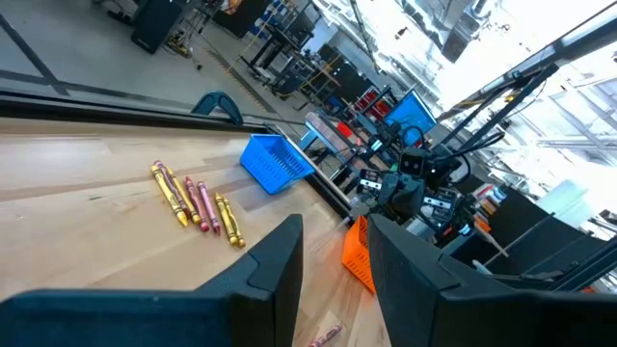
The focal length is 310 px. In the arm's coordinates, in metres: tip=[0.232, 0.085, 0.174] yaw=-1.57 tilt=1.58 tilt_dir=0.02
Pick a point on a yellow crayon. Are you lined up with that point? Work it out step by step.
Yellow crayon: pixel (157, 173)
Spot straight below the gripper: below the picture
Offset right in the picture ≈ -0.107 m
Offset up in the picture ≈ 0.256 m
Picture right, in the arm's axes = (cos(yaw), sin(yaw)) = (cos(-1.57), sin(-1.57)) = (0.001, -1.000)
Picture up, in the arm's axes = (-sin(yaw), cos(yaw)) = (1.000, 0.001)
Move = offset right × picture right + offset up × picture up = -0.107 × (0.001, -1.000) + 0.256 × (1.000, 0.001) = (0.256, 0.107) m
Goal = tip + move = (0.232, 0.085) + (0.256, 0.107) = (0.488, 0.192) m
Length of the move = √(0.256² + 0.107²) = 0.277 m
Lined up (within 0.02 m)? 0.277 ≥ 0.02, so no
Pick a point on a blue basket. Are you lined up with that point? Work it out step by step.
Blue basket: pixel (271, 159)
Spot straight below the gripper: below the picture
Offset right in the picture ≈ 0.000 m
Offset up in the picture ≈ 0.430 m
Picture right, in the arm's axes = (cos(yaw), sin(yaw)) = (cos(-1.57), sin(-1.57)) = (0.001, -1.000)
Picture up, in the arm's axes = (-sin(yaw), cos(yaw)) = (1.000, 0.001)
Move = offset right × picture right + offset up × picture up = 0.000 × (0.001, -1.000) + 0.430 × (1.000, 0.001) = (0.430, 0.000) m
Goal = tip + move = (0.232, 0.085) + (0.430, 0.000) = (0.662, 0.085) m
Length of the move = √(0.430² + 0.000²) = 0.430 m
Lined up (within 0.02 m)? 0.430 ≥ 0.02, so no
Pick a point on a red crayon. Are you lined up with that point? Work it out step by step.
Red crayon: pixel (204, 226)
Spot straight below the gripper: below the picture
Offset right in the picture ≈ -0.024 m
Offset up in the picture ≈ 0.228 m
Picture right, in the arm's axes = (cos(yaw), sin(yaw)) = (cos(-1.57), sin(-1.57)) = (0.001, -1.000)
Picture up, in the arm's axes = (-sin(yaw), cos(yaw)) = (1.000, 0.001)
Move = offset right × picture right + offset up × picture up = -0.024 × (0.001, -1.000) + 0.228 × (1.000, 0.001) = (0.228, 0.024) m
Goal = tip + move = (0.232, 0.085) + (0.228, 0.024) = (0.460, 0.109) m
Length of the move = √(0.228² + 0.024²) = 0.229 m
Lined up (within 0.02 m)? 0.229 ≥ 0.02, so no
